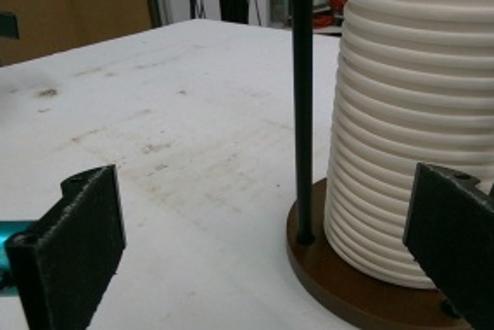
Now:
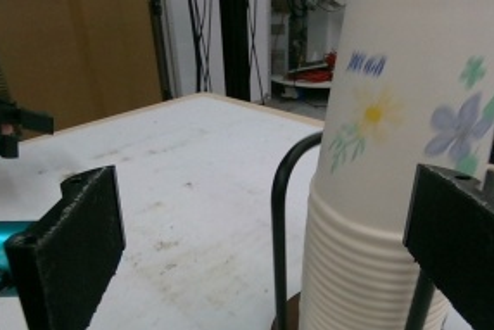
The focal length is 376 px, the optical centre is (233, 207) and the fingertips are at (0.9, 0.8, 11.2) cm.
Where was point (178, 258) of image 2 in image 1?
[170, 159]
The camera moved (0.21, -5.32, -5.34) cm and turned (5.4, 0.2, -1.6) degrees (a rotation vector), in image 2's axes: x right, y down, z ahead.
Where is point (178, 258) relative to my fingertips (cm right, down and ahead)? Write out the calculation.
Match in image 1: (170, 159)
Lens distortion: small
Without the rotation = (170, 159) rotated by (-5.4, -0.2, 1.6) degrees = (170, 193)
Parallax in y = 193 − 258 = -65 px
Pixels from centre = 193 − 207 = -14 px
Depth = (focal length × move down − pixels from centre × move ahead) / parallax = (376 × (-5.32) − (-14) × (-5.34)) / (-65) = (-2000.32 − 74.76) / (-65) = -2075.08 / (-65) = 31.9 cm
Right of the camera = (x − centre x) × depth / focal length = (178 − 233) × 31.9 / 376 = -4.7 cm
Down from the camera = (y − centre y) × depth / focal length = (258 − 207) × 31.9 / 376 = 4.3 cm
Offset = (right, down, depth) − fingertips = (-4.7, 4.3, 31.9) − (0.9, 0.8, 11.2) = (-5.6, 3.5, 20.7) cm
Between the fingers? no
